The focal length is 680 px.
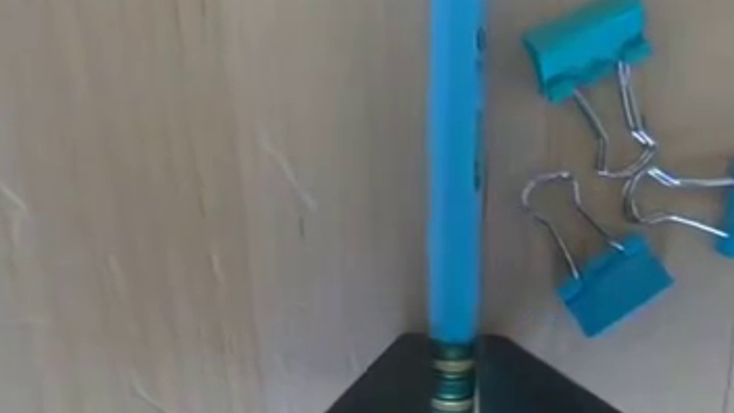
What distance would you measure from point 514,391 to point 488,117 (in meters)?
0.037

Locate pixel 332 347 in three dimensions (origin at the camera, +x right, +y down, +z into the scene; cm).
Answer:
(-0.5, 2.1, 10.2)

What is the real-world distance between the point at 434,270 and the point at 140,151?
4.4 cm

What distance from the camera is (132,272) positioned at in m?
0.100

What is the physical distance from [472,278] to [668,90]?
3.7 centimetres

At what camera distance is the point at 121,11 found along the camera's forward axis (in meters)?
0.092

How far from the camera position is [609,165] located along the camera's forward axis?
0.310 feet

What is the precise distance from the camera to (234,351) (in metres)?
0.102

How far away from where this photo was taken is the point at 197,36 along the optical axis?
0.302 ft

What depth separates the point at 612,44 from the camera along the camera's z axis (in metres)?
0.087

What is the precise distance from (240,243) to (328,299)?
0.049 feet

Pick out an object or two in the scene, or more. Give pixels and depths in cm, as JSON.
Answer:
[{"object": "blue pencil", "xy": [457, 136], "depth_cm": 9.0}, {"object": "wooden bench", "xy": [63, 201], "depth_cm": 9.8}]

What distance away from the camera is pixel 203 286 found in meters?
0.100

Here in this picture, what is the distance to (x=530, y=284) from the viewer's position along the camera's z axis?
0.324 ft

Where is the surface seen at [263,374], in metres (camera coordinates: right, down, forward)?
(-0.016, 0.026, 0.103)
